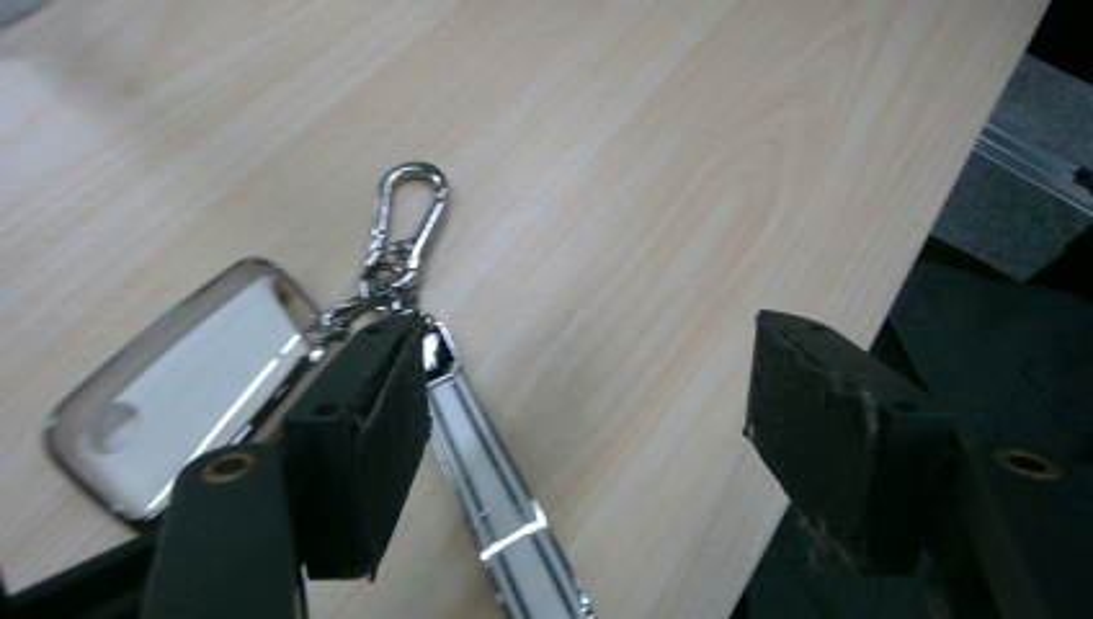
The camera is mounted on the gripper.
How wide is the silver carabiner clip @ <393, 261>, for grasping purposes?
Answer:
1.7 centimetres
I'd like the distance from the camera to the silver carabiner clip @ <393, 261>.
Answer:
16.7 centimetres
